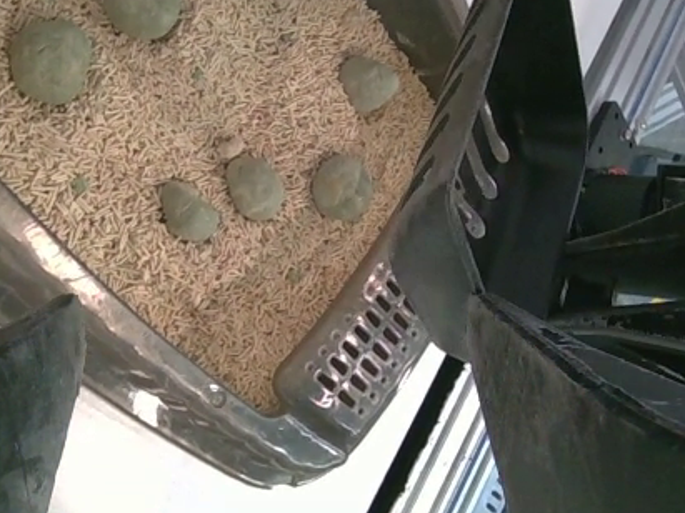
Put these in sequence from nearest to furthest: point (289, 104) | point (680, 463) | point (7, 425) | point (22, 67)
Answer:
point (680, 463) < point (7, 425) < point (22, 67) < point (289, 104)

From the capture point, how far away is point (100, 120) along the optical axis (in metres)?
0.275

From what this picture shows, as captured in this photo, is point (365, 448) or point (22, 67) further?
point (365, 448)

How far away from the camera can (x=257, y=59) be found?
32.6 centimetres

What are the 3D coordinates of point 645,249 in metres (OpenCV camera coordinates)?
(0.102, -0.003, 0.229)

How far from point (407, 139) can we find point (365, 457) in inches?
8.37

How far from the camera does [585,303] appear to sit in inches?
9.66

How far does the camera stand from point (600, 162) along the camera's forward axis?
0.590 m

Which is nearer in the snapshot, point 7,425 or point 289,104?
point 7,425

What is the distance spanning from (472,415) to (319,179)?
267 mm

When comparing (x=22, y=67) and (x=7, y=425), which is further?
(x=22, y=67)

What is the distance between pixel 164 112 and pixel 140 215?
1.97 inches

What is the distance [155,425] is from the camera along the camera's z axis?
0.259m

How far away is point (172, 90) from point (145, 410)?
5.75 inches

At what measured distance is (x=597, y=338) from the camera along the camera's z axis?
0.743ft

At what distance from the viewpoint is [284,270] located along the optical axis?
34.5 cm

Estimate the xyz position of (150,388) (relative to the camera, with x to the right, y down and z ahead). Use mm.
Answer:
(-74, 51, 246)

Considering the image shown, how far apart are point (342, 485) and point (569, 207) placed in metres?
0.273

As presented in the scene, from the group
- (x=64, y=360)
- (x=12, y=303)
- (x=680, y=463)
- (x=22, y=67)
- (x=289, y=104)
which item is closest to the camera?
(x=680, y=463)

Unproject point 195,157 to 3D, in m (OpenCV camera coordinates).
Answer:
(-0.072, -0.049, 0.313)

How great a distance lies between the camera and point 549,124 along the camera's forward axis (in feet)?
0.762

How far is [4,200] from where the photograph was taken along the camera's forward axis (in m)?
0.177

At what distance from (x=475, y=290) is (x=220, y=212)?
18.7 cm
